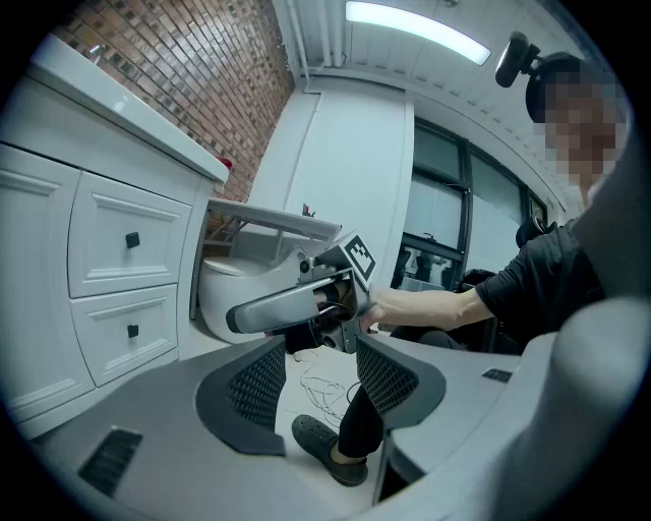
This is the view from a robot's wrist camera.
Q1. Next: the point at (446, 233) or the point at (318, 323), which is closer to the camera?
A1. the point at (318, 323)

Q2. Tell me the distance from the viewpoint to the point at (425, 281). [millimetres]
A2. approximately 1550 mm

Q3. Camera distance of the point at (244, 291), in millimetres?
A3. approximately 643 mm

Q4. what's the real distance the point at (258, 165) to the point at (425, 281)
[millimetres]
A4. approximately 2097 mm

Q5. From the point at (262, 294), how far is the point at (318, 323), in millimetres?
A5. approximately 580 mm

Q6. I want to know how far the point at (244, 291) is from the point at (430, 354). [millimetres]
A6. approximately 719 mm

Q7. Is the point at (430, 354) nearer than 200 mm to the camera or not? True or false?
A7. true

